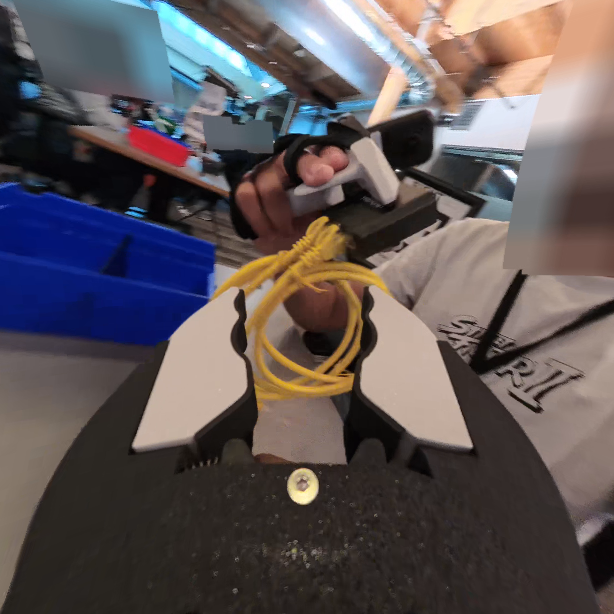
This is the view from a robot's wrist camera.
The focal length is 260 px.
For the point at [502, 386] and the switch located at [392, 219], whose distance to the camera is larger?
The point at [502, 386]

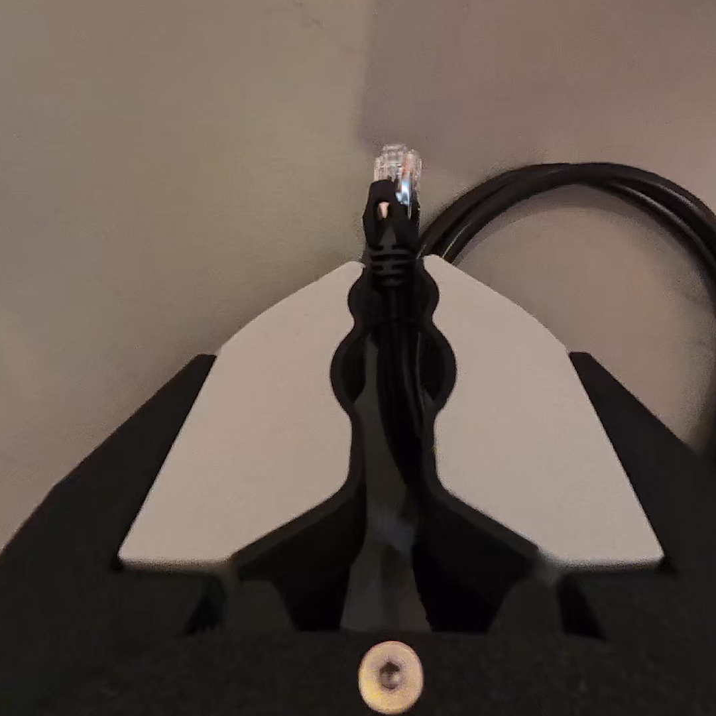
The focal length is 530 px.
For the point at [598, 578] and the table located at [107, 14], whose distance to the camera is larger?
The table located at [107, 14]

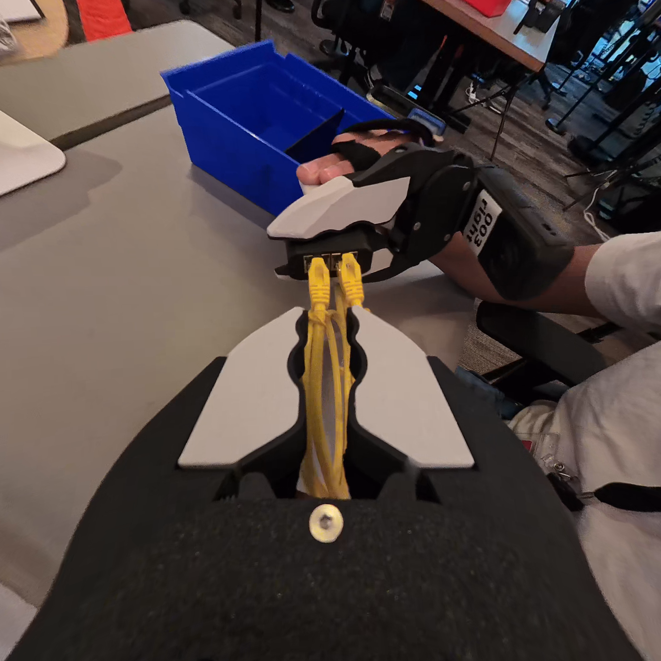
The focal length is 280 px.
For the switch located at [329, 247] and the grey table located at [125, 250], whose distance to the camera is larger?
The grey table

